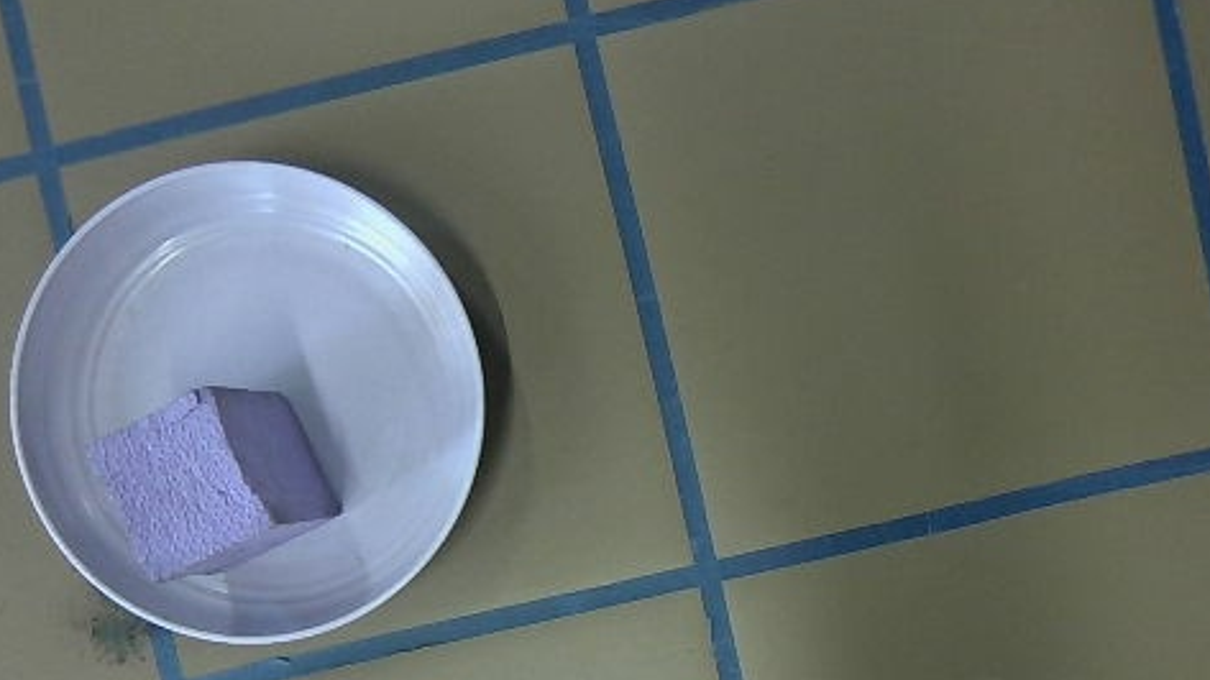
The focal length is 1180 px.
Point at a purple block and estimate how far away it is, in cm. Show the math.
Location: (216, 479)
Opposite edges: (127, 522), (303, 434)
Span in pixels = √((303 − 127)² + (522 − 434)²) = 197 px
True span ≈ 7.6 cm
Distance = focal length × true span / span in pixels = 1180 × 7.6 / 197 = 45.5 cm
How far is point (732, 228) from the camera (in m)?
0.51
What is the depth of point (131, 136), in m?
0.51
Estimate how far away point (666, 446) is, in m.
0.51
